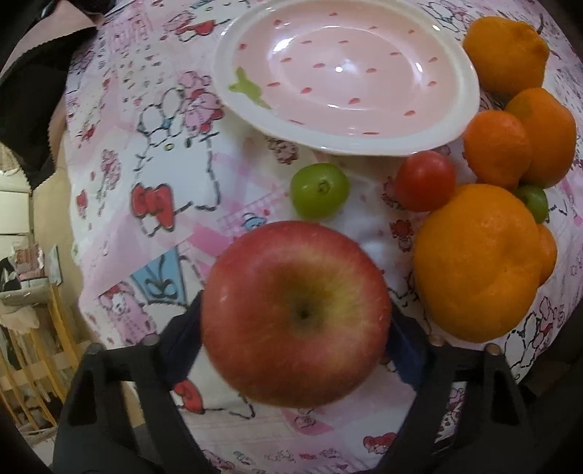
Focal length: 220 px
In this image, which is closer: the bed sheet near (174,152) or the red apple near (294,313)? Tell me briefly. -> Should be the red apple.
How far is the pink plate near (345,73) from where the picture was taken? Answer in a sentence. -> It's roughly 133mm from the lens.
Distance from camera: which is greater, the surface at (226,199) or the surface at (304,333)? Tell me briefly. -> The surface at (226,199), by depth.
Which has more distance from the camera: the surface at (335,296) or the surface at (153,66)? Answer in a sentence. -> It would be the surface at (153,66).
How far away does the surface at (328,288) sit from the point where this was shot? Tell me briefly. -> Close to 76mm.
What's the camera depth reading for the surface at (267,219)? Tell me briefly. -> Estimated at 131mm.
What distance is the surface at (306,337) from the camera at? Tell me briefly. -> About 70mm from the camera.
